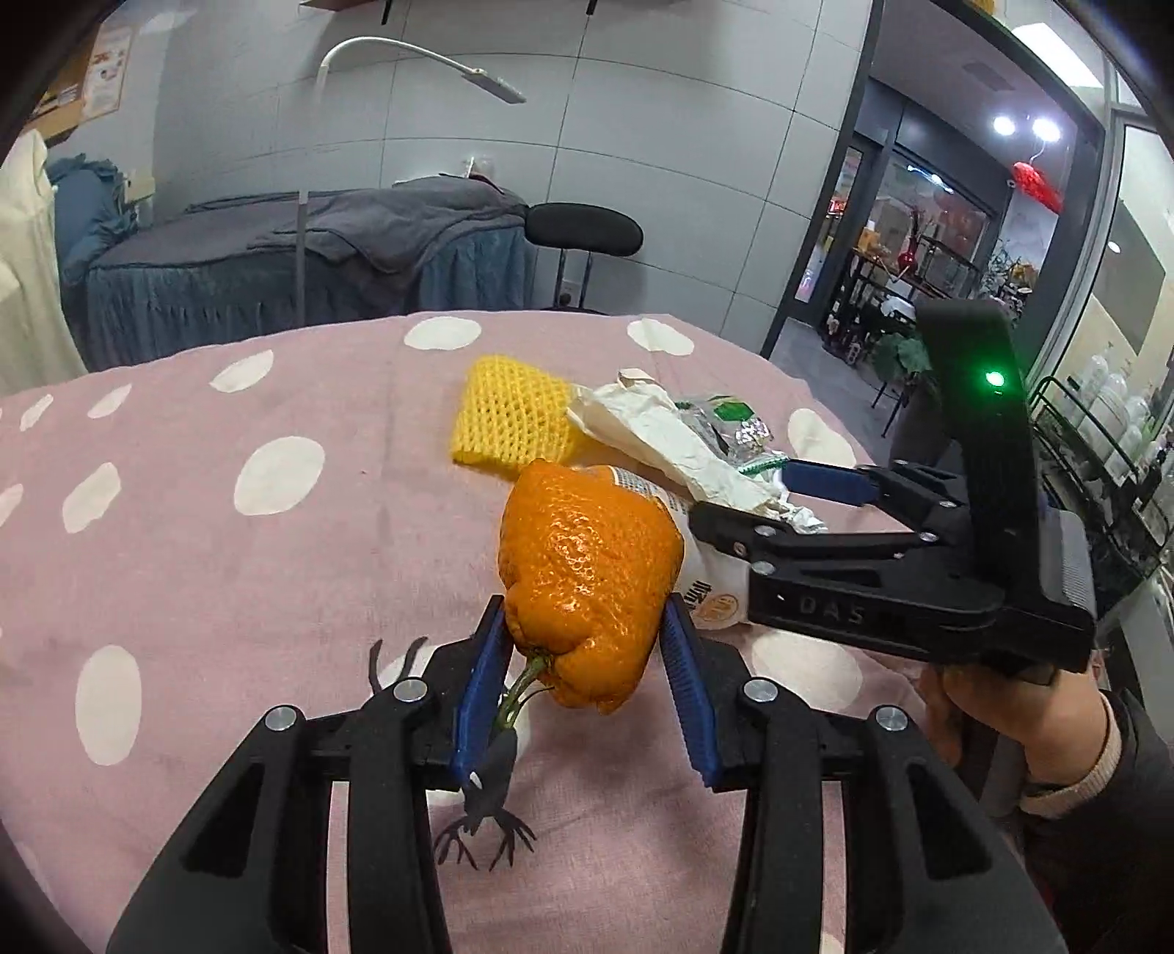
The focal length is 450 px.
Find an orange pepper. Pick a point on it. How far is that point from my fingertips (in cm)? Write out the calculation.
Where the fingertips would meet: pixel (588, 610), depth: about 13.1 cm
Orange pepper: pixel (588, 558), depth: about 10.9 cm
Ahead = object depth - fingertip depth = 10.9 - 13.1 = -2.2 cm
Right of the fingertips: about 0.0 cm
Down from the fingertips: about -1.9 cm
Distance = sqrt(ahead^2 + right^2 + down^2) = sqrt((-2.2)^2 + 0.0^2 + (-1.9)^2) = 2.9 cm
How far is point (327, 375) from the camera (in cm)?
31.4
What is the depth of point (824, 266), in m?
3.500
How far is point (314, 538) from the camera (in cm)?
21.0
